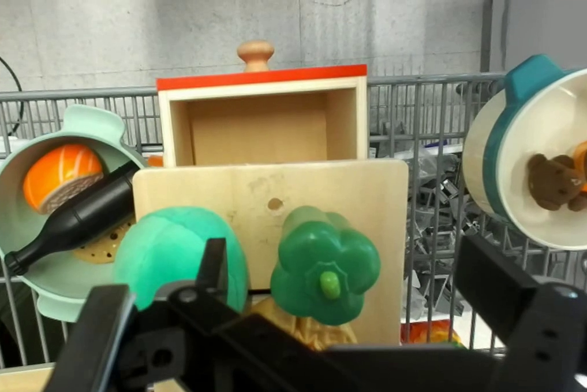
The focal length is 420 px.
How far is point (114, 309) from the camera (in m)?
0.105
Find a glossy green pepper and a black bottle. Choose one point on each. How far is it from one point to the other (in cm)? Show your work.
Glossy green pepper: pixel (328, 263), depth ~ 17.5 cm
Black bottle: pixel (100, 207), depth ~ 28.7 cm
Gap in the image plane ~ 14.1 cm
Depth gap = 28.7 - 17.5 = 11.2 cm
Straight-line distance = sqrt(gap in the image plane**2 + depth gap**2) = sqrt(14.1**2 + 11.2**2) = 18.0 cm
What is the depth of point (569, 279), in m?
0.759
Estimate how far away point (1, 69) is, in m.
0.955
